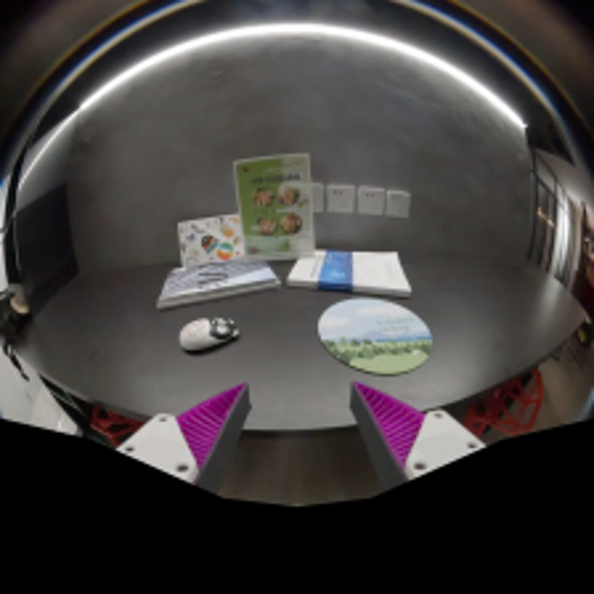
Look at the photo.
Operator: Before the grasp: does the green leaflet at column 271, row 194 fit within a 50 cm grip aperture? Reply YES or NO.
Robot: YES
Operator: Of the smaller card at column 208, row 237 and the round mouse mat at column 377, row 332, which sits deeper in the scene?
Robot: smaller card
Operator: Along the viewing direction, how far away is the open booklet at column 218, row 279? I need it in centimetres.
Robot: 57.9
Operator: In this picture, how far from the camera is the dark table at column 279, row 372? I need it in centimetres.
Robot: 32.2
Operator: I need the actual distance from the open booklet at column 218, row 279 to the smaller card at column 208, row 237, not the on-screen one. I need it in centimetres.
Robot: 19.7
